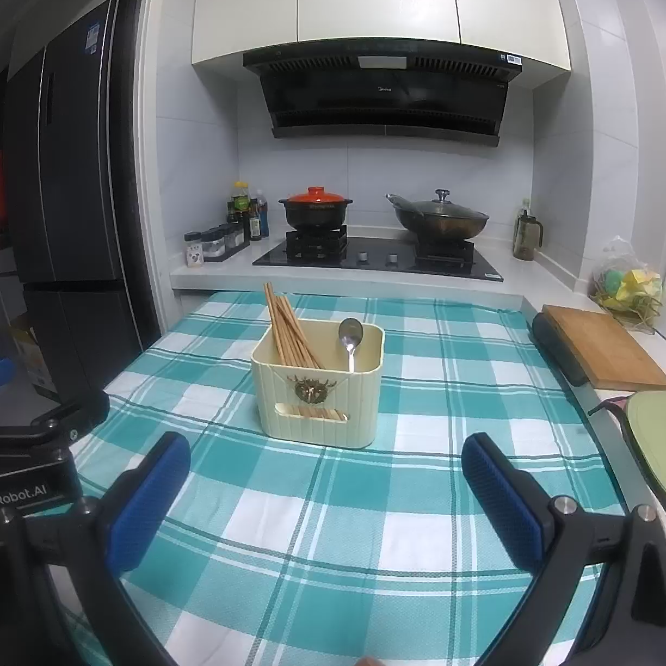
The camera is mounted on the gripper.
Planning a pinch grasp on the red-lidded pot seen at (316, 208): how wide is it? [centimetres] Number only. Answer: 20.2
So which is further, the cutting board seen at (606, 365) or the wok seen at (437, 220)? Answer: wok
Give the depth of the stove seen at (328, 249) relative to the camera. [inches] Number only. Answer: 42.1
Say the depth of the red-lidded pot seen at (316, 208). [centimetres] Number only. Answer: 101.6
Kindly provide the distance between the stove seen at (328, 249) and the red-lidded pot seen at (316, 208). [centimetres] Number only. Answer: 14.2
